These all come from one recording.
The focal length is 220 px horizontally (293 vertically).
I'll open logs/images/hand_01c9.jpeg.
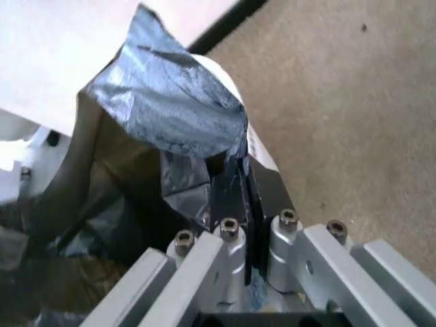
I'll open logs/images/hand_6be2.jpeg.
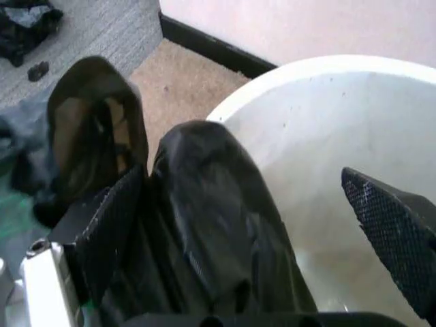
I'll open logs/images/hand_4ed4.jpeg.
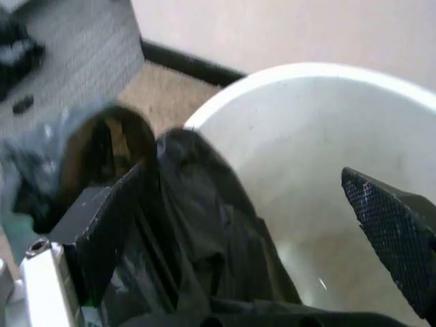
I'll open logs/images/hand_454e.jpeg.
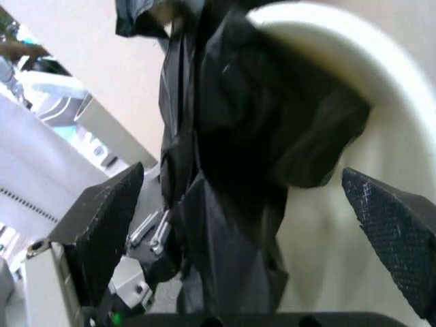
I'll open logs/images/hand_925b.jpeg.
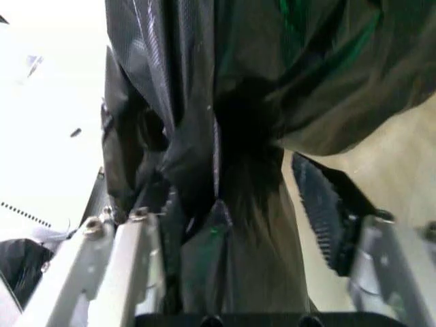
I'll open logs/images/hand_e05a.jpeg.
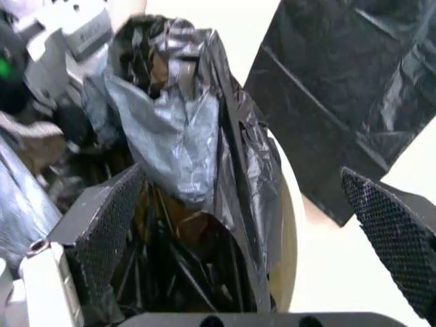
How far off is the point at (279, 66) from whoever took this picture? 45.0 cm
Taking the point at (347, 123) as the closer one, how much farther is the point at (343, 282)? 8.3 cm
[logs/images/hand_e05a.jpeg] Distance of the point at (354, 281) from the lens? 46.3 cm
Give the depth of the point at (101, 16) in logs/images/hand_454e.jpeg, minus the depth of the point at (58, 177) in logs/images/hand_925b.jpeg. -54.8 cm
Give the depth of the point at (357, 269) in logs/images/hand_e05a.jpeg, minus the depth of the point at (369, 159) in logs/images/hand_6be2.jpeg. 24.8 cm
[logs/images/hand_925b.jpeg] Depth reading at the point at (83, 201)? 112.0 cm
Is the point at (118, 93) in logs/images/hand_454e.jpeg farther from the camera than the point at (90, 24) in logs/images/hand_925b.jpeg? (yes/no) Yes
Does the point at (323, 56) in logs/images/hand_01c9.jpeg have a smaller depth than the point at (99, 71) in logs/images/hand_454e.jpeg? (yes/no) Yes
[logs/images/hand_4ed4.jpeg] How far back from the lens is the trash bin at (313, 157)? 25.3 cm
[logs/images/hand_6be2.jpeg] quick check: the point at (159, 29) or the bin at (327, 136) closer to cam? The bin at (327, 136)
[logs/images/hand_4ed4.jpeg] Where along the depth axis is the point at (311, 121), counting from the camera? 22.9 cm
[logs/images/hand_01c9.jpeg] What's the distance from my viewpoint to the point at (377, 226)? 38.9 cm
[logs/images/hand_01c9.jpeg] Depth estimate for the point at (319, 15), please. 52.6 cm
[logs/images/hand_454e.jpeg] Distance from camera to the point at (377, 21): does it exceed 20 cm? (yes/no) Yes
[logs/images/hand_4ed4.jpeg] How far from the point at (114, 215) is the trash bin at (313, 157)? 22.7 cm
